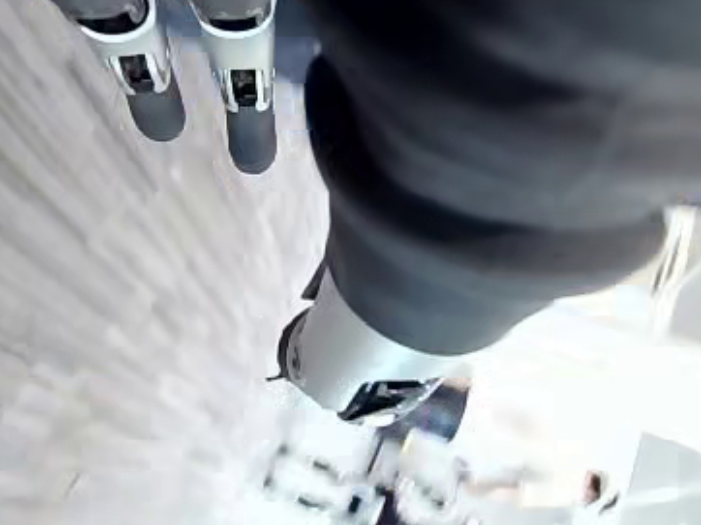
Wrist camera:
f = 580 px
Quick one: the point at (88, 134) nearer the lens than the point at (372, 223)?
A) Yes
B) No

B

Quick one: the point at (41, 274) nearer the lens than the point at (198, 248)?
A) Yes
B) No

A

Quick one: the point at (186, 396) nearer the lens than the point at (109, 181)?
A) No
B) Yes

A

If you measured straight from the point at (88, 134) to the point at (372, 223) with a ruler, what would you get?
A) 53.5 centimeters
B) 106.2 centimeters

B

